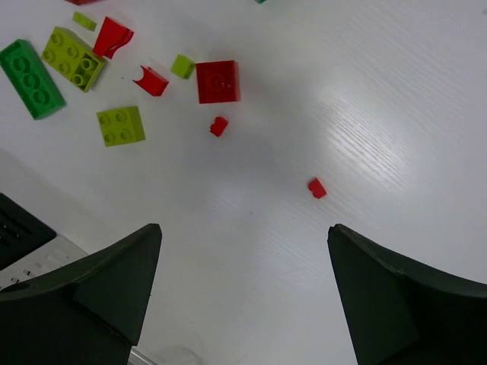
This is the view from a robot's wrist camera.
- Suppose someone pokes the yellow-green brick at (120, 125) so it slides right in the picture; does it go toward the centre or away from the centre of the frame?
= toward the centre
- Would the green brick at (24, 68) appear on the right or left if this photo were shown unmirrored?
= left
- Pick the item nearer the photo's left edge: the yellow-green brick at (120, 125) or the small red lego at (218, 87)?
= the yellow-green brick
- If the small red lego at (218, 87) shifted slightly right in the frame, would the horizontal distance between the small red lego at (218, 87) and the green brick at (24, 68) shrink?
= no
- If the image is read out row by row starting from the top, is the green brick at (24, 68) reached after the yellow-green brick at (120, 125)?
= no
